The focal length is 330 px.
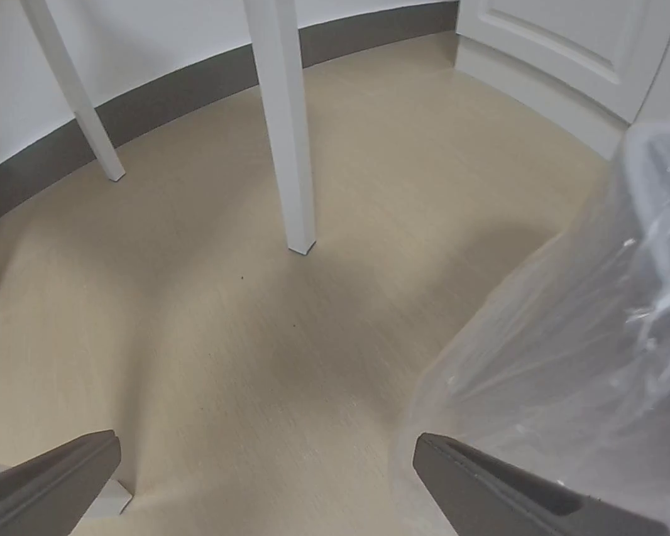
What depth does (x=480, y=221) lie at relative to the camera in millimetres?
422

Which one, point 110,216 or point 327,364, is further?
point 110,216

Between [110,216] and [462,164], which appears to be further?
[462,164]

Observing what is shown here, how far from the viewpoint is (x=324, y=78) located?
65.6cm

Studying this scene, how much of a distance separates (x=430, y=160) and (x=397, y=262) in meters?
0.205

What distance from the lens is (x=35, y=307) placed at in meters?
0.323

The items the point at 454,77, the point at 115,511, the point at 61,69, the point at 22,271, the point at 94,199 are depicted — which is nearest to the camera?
the point at 115,511

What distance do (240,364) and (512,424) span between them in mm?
255

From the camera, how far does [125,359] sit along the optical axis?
0.970 ft

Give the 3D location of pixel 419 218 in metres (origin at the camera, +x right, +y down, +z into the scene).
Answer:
(0.109, -0.063, 0.420)

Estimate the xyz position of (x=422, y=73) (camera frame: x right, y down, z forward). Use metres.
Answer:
(0.210, -0.428, 0.673)

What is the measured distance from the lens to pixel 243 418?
27.3 centimetres

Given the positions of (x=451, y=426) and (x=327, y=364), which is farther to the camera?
(x=327, y=364)

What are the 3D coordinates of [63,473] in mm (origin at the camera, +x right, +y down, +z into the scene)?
(-61, 49, 51)

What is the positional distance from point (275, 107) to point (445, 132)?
395 mm

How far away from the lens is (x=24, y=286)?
1.117ft

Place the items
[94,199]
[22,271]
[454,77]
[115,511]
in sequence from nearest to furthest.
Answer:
1. [115,511]
2. [22,271]
3. [94,199]
4. [454,77]

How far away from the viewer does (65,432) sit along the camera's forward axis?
0.242m

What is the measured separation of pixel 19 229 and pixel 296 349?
0.550 meters

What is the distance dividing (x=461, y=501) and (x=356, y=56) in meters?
0.875

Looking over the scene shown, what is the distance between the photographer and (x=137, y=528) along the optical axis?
0.204 metres

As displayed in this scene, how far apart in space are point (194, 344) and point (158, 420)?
87 millimetres

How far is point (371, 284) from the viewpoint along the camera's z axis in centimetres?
36.1
